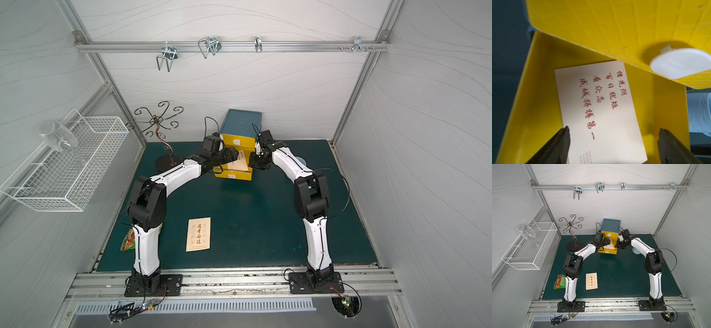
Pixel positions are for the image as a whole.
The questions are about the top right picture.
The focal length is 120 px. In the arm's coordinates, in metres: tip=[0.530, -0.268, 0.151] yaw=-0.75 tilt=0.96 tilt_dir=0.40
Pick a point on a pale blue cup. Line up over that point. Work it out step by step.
Pale blue cup: at (707, 113)
Where the gripper would land: (590, 131)
Error right in the picture ≈ 0.282 m
Error up in the picture ≈ 0.025 m
Picture right, in the arm's axes = (cos(yaw), sin(yaw)) = (cos(-0.75), sin(-0.75)) = (0.732, -0.682)
Picture up, in the arm's axes = (-sin(yaw), cos(yaw)) = (0.682, 0.732)
Move = error right * picture right + error up * picture up = 0.282 * (0.732, -0.682) + 0.025 * (0.682, 0.732) = (0.223, -0.174) m
New position = tip + move = (0.530, -0.268) + (0.223, -0.174) = (0.753, -0.442) m
Length of the move = sqrt(0.223^2 + (-0.174)^2) = 0.283 m
Lined up before the move (within 0.02 m)? 0.283 >= 0.02, so no
